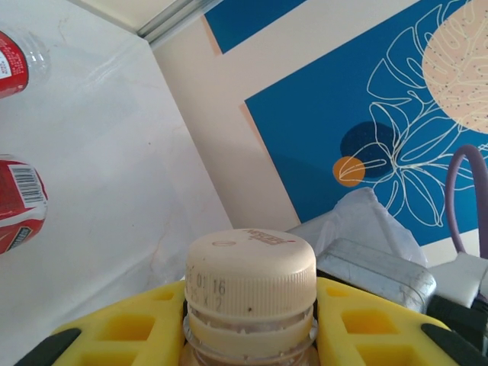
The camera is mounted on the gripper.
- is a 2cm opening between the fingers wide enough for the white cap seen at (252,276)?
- No.
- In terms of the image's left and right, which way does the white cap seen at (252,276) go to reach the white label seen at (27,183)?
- Left.
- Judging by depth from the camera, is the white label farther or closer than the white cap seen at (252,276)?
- Farther.
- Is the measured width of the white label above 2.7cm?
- No.
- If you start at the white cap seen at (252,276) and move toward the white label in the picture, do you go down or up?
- Up.
